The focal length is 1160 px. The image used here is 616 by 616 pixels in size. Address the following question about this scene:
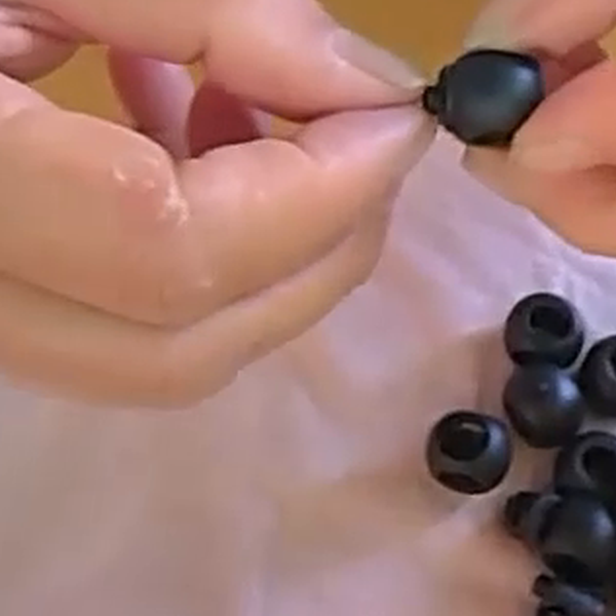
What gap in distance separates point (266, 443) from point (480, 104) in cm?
8.7

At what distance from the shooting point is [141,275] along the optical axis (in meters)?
0.141

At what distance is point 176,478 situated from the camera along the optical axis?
0.726 feet

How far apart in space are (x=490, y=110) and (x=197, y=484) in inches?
3.79

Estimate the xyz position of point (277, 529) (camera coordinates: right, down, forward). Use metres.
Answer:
(-0.005, 0.040, 0.217)

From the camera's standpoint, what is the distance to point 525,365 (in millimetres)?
222

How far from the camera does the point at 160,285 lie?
0.141m

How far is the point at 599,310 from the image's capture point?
0.770ft

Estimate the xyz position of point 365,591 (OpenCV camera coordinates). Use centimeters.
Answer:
(1.1, 5.1, 21.5)

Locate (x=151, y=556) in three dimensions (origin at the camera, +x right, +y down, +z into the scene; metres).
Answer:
(-0.028, 0.044, 0.216)

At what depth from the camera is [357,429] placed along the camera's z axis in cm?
22.4

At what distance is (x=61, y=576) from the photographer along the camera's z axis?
0.217 meters

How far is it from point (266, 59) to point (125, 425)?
9.5cm

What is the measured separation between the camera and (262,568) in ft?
0.705

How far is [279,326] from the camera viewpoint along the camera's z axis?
16.0cm
